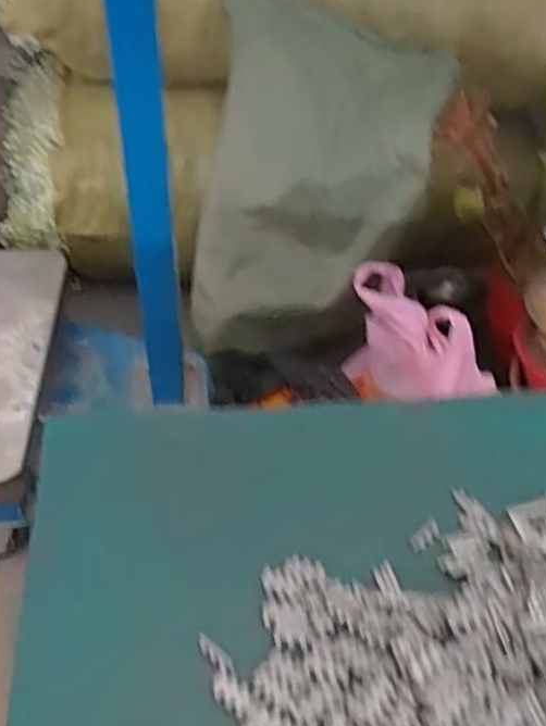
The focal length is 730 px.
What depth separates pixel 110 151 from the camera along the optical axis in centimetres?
128.8

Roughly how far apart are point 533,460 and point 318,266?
2.334 ft

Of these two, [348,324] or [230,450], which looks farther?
[348,324]

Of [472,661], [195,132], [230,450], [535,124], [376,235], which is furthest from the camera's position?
[535,124]

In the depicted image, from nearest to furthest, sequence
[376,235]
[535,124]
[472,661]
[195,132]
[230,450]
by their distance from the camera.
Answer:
[472,661] < [230,450] < [376,235] < [195,132] < [535,124]

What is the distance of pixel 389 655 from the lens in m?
0.35

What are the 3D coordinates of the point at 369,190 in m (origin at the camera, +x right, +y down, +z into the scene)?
(0.141, -0.252, 1.080)

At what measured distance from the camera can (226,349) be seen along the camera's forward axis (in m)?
1.23

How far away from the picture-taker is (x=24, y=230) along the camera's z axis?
57.36 inches

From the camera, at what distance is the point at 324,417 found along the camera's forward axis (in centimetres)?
45.7

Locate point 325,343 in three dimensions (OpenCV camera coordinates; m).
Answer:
(0.087, -0.031, 1.205)

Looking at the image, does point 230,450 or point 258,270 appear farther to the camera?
point 258,270

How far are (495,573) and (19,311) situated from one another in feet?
3.10

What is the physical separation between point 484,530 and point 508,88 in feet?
3.77

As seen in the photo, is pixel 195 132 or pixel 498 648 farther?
pixel 195 132

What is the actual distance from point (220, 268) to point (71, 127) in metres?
0.42

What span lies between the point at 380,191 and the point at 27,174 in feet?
2.52

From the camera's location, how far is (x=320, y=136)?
3.560 ft

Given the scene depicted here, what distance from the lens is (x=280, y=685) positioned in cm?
34.1

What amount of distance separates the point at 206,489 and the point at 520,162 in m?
1.23

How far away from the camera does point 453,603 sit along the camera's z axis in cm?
35.8

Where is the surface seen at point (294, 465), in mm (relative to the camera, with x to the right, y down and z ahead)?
(13, 65, 462)

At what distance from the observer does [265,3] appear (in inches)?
44.15
